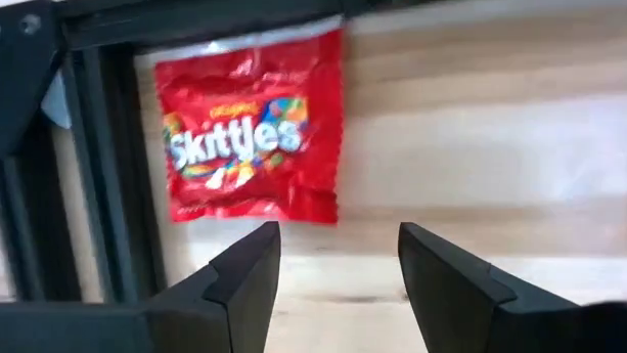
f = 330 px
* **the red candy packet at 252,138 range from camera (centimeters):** 13.3
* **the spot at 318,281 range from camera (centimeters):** 14.4
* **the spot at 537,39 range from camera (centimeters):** 11.3
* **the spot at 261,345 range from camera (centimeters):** 8.1
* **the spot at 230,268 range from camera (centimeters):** 7.1
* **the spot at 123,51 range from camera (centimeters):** 14.2
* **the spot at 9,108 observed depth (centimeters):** 14.3
